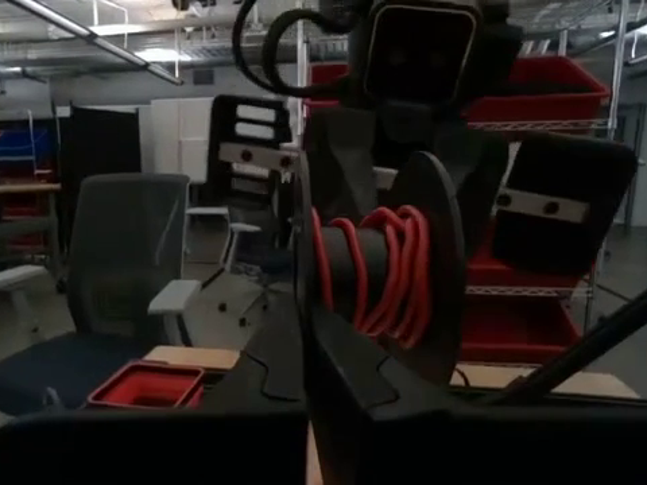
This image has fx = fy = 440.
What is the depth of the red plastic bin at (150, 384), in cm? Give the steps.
Real size: about 12.4 cm
Edge pixels: (103, 384), (201, 384)
Size in the image = 201 - 103 = 98 px
Distance = focal length * real size / size in the image = 440 * 12.4 / 98 = 55.7 cm
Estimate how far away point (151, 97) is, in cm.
503.7
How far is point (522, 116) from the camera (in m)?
1.641
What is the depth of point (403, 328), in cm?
12.5
